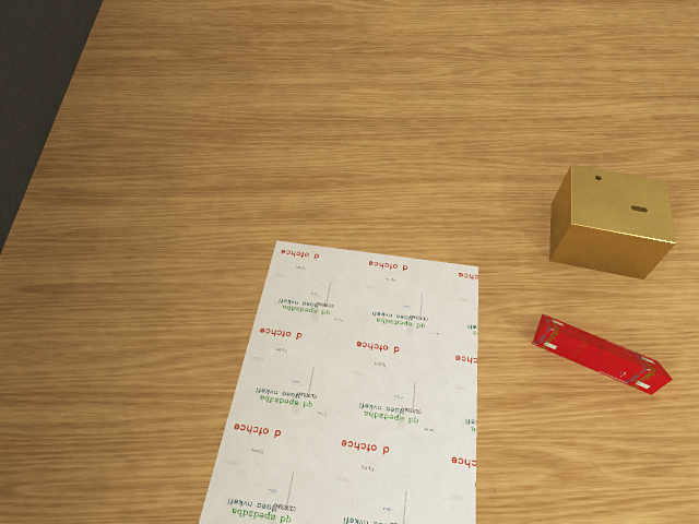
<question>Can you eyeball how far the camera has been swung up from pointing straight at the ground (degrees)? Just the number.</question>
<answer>34</answer>
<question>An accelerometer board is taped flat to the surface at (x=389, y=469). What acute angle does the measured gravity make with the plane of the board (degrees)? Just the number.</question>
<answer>90</answer>
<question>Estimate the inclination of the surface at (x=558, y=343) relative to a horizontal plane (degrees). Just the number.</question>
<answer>90</answer>
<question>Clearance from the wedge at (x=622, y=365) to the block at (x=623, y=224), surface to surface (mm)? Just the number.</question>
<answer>64</answer>
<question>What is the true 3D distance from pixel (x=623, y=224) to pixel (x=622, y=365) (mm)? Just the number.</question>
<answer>132</answer>
